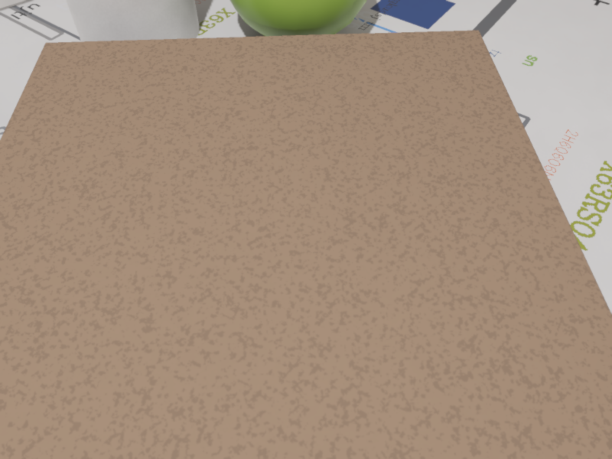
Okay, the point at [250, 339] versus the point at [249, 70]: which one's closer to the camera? the point at [250, 339]
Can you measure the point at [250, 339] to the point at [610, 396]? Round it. roughly 0.10 meters
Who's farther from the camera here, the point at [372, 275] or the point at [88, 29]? the point at [88, 29]
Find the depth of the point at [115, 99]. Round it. roughly 0.23 meters
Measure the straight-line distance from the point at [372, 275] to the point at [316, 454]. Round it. roughly 0.06 meters
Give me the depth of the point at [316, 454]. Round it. roughly 0.14 meters
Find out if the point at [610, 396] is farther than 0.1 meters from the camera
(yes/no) yes
